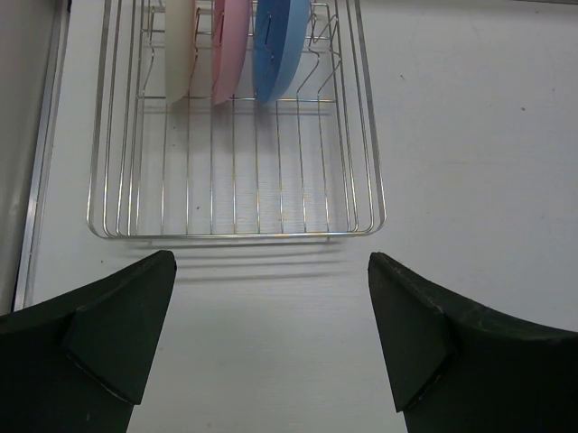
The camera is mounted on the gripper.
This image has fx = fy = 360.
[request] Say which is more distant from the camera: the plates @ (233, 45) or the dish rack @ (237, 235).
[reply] the dish rack
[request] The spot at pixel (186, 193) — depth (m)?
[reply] 0.473 metres
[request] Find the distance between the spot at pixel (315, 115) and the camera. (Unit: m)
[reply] 0.524 metres
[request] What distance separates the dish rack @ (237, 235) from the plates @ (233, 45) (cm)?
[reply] 21.9 centimetres
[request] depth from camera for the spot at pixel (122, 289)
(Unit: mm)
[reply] 103 millimetres
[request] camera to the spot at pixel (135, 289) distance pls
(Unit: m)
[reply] 0.111 metres
